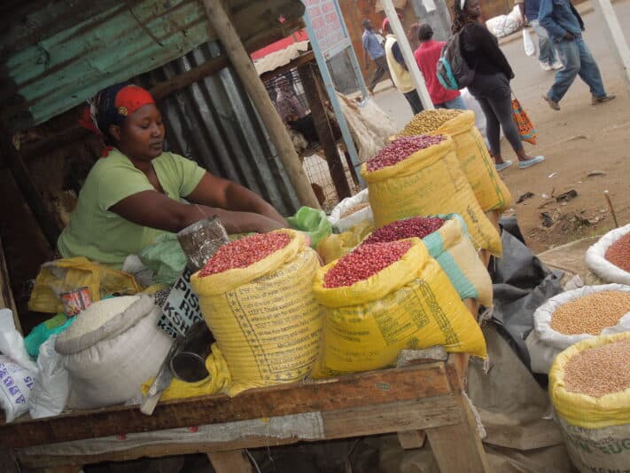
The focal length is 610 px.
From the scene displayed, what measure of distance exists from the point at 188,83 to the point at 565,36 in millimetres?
4700

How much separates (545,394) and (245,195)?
1.90 meters

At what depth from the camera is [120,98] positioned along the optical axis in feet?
10.2

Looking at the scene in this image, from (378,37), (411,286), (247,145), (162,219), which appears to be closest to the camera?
(411,286)

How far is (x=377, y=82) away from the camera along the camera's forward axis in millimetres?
17775

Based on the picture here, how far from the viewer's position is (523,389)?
2.70 m

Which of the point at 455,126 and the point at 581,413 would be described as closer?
the point at 581,413

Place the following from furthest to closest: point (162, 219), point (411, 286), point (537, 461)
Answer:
point (162, 219) > point (537, 461) > point (411, 286)

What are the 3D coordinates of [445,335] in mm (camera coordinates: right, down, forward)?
(418, 319, 1978)

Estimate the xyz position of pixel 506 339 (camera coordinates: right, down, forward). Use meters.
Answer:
(0.87, 0.47, 2.80)

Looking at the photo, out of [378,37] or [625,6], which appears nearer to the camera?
[625,6]

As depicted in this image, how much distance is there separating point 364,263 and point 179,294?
95 centimetres

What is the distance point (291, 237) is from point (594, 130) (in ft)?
18.2

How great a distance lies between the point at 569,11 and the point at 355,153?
358cm

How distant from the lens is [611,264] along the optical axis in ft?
10.4

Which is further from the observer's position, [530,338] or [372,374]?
[530,338]

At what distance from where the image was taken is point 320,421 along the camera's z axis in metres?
2.21

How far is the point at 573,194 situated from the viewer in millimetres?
5300

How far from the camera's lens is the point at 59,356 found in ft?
8.38

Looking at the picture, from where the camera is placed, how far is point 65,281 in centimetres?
313

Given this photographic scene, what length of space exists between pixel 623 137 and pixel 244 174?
3.87 metres

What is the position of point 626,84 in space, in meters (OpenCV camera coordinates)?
(1.92, -0.93, 3.79)

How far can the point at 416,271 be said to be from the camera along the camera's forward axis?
1.93 m
